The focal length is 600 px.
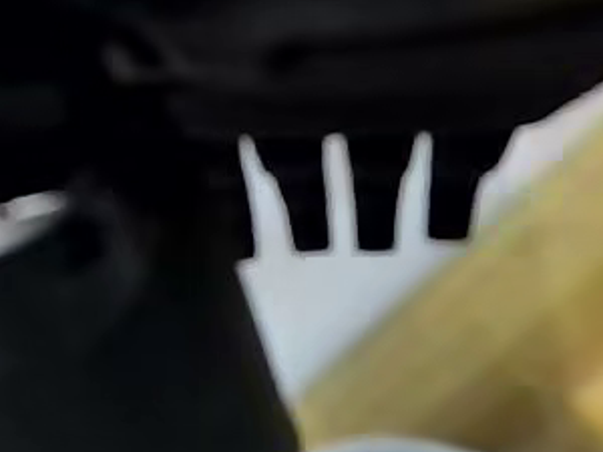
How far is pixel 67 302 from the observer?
6.2 centimetres

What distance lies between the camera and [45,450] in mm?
67

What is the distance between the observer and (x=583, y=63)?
61 millimetres

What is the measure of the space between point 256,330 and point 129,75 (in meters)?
0.035

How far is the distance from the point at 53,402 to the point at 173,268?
1.8 cm

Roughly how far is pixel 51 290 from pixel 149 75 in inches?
0.90

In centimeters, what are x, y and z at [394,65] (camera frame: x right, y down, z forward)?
(1.0, -1.6, 6.1)

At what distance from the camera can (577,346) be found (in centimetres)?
21.6

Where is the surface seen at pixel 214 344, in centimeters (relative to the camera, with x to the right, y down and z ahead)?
(-1.0, 1.4, 7.2)

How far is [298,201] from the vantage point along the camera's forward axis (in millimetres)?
111

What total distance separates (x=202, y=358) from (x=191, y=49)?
0.034 metres

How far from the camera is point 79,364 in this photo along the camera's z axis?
6.4 cm

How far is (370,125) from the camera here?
0.071 meters

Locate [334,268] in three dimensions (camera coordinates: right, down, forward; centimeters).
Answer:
(1.5, 1.8, 26.7)

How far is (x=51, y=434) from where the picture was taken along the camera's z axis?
0.217 feet

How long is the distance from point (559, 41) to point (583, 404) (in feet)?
0.637

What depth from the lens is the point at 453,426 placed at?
229 mm
